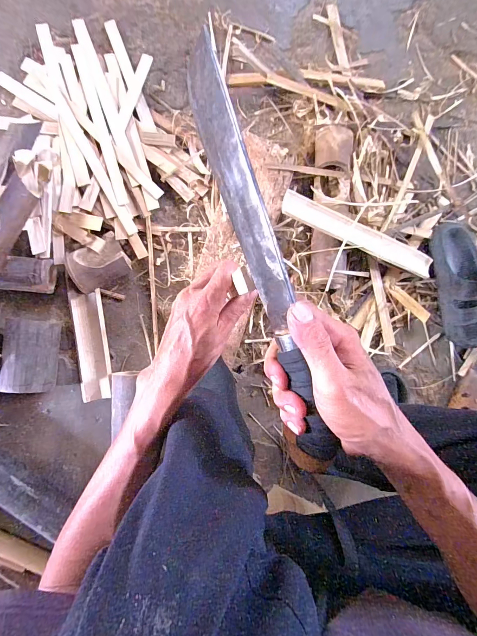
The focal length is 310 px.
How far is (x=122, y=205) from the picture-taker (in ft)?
1.943

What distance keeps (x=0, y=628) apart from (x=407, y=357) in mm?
682

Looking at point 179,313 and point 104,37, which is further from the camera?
point 104,37

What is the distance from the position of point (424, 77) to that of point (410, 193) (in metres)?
0.237

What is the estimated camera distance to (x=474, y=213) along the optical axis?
65.3cm

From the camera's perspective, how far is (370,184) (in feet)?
2.021

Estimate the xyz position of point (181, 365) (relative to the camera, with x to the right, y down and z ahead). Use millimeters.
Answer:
(-52, 44, 288)

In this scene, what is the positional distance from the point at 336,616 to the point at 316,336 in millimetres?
250

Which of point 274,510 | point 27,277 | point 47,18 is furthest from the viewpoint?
point 47,18

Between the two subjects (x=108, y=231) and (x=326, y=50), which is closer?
(x=108, y=231)

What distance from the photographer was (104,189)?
1.927 ft

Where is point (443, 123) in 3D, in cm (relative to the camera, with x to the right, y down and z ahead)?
(43.2, -41.1, 66.0)

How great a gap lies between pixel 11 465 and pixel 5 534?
0.537ft

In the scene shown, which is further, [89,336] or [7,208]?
[89,336]

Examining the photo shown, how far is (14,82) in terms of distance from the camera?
23.98 inches

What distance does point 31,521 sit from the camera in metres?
0.550

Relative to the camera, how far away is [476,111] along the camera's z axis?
2.188ft

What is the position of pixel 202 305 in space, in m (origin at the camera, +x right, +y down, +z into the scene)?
(-0.032, -0.011, 0.282)

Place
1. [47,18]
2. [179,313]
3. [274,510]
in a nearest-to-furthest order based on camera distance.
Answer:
[179,313] → [274,510] → [47,18]

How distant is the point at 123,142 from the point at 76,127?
0.285 ft

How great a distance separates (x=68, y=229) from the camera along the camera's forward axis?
1.876 feet

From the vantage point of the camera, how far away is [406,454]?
212 millimetres

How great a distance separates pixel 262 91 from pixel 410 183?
0.356m
